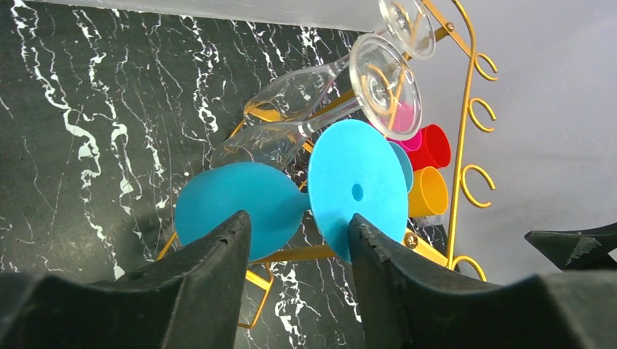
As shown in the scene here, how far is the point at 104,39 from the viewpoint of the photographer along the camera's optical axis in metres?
0.42

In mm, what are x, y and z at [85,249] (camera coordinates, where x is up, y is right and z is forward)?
(-82, -249, 357)

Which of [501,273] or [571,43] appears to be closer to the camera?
[571,43]

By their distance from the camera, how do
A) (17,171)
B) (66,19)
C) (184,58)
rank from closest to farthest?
(17,171), (66,19), (184,58)

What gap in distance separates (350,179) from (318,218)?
29 mm

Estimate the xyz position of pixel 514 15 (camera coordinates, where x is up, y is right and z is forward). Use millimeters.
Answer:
(337, 439, 645)

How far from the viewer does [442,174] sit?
2.757 ft

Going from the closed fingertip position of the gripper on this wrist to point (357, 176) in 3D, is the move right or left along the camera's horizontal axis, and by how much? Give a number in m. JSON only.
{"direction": "right", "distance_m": 0.030}

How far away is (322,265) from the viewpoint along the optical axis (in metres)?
0.56

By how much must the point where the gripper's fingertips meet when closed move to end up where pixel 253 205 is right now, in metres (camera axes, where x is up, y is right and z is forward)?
(0.000, -0.030, 0.056)

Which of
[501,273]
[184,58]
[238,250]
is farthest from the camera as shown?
[501,273]

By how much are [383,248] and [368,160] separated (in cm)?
8.0

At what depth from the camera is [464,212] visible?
82.0cm

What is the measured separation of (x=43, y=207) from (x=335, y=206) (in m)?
0.36

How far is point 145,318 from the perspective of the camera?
52mm

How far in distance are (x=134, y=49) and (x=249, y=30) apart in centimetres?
21.9

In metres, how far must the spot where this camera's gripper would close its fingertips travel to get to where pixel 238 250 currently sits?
0.04

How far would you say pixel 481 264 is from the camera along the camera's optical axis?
81.9cm

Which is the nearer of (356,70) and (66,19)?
(356,70)

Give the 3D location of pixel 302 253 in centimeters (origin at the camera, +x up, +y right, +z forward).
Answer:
(-6.4, 0.0, 26.7)

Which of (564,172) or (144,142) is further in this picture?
(564,172)

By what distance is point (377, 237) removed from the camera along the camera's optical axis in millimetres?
104

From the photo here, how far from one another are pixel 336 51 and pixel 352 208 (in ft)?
2.14

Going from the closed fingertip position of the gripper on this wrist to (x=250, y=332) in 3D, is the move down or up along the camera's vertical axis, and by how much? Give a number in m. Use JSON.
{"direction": "down", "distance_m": 0.205}

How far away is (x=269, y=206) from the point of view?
0.20 m

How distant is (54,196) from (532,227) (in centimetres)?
88.6

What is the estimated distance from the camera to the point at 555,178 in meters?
0.66
